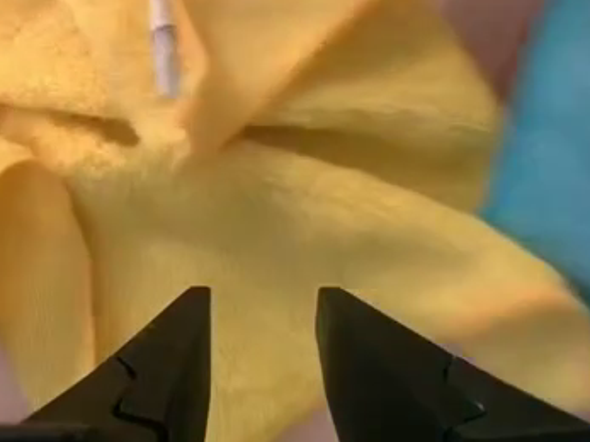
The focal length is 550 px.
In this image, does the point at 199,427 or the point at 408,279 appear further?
the point at 408,279

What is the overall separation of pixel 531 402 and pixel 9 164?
17.1 cm

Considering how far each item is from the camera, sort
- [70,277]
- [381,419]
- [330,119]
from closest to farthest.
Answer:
[381,419] < [330,119] < [70,277]

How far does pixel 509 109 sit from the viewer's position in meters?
0.180

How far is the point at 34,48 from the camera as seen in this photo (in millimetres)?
183

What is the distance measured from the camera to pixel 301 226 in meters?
0.185

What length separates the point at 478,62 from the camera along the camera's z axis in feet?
0.587

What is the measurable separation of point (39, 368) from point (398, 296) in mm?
138

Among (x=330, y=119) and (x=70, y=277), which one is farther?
(x=70, y=277)

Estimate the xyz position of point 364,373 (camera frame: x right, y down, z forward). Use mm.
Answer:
(10, 22, 82)

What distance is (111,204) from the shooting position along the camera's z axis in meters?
0.188

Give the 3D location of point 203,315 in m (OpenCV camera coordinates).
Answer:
(-0.015, 0.016, 0.090)

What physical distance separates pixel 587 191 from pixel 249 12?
0.389ft

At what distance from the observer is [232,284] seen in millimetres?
197

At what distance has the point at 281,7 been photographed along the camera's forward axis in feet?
0.566

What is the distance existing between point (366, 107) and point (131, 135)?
0.079 m

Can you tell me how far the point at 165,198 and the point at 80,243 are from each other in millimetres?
41

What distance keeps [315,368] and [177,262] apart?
0.204 feet

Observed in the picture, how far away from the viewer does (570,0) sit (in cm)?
17.3

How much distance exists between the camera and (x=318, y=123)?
176 mm

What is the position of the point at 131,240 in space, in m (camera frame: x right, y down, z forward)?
(-0.060, 0.007, 0.196)

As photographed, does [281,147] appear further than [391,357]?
Yes

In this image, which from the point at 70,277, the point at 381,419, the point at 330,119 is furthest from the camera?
the point at 70,277
